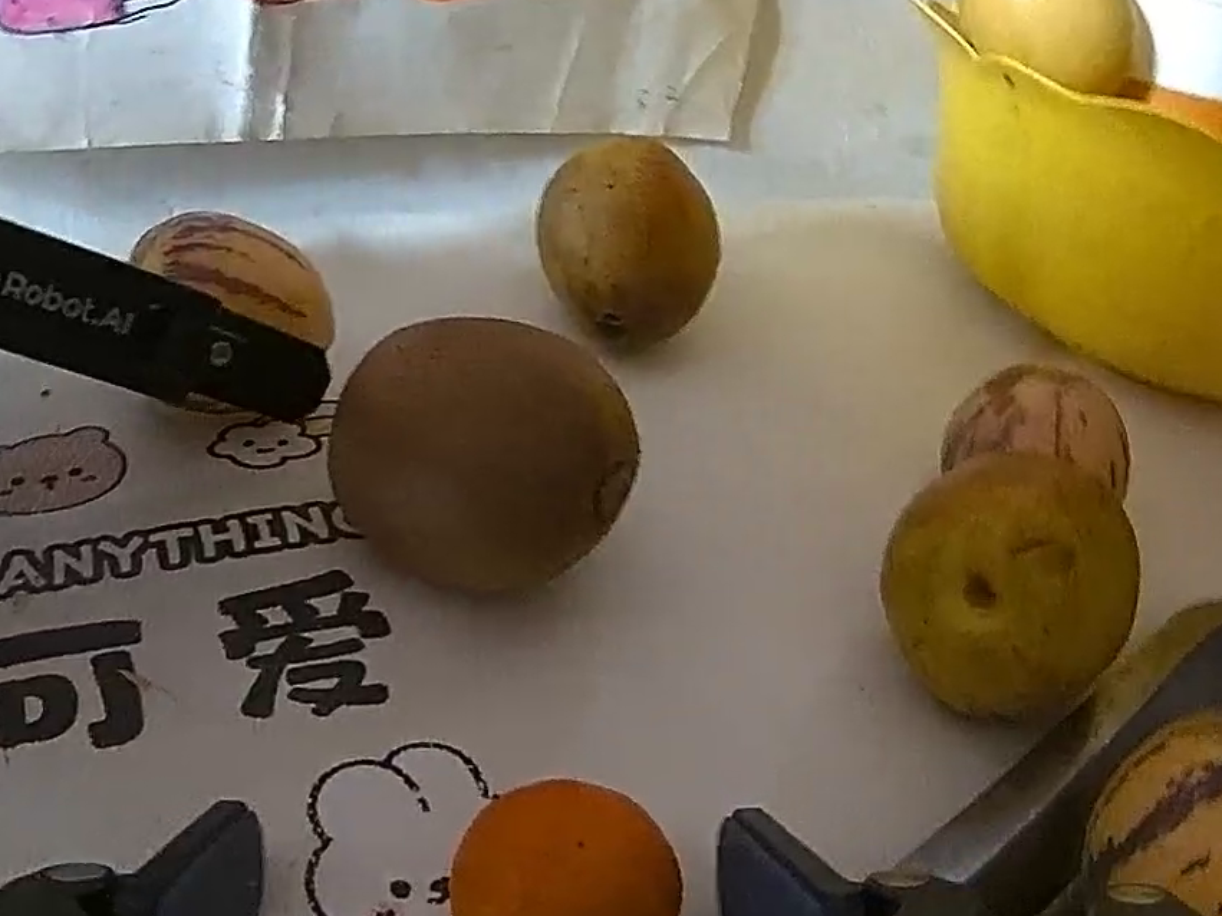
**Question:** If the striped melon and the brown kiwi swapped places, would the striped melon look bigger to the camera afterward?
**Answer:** no

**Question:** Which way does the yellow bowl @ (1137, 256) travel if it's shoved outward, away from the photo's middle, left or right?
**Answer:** right

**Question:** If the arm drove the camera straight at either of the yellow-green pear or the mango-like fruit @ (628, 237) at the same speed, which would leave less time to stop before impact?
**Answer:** the yellow-green pear

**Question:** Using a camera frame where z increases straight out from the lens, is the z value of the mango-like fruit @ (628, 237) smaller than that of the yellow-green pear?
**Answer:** no

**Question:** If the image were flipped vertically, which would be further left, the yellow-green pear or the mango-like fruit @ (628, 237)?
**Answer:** the mango-like fruit

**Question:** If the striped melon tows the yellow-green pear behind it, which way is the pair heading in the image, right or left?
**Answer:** right

